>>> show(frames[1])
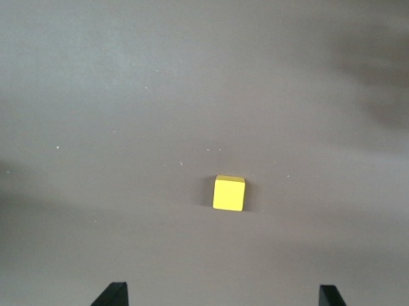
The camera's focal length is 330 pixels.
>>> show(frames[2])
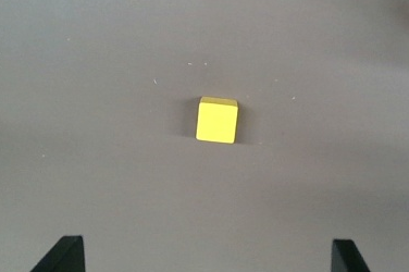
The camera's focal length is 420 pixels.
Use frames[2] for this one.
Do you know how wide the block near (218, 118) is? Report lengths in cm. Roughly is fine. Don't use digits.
Five centimetres.

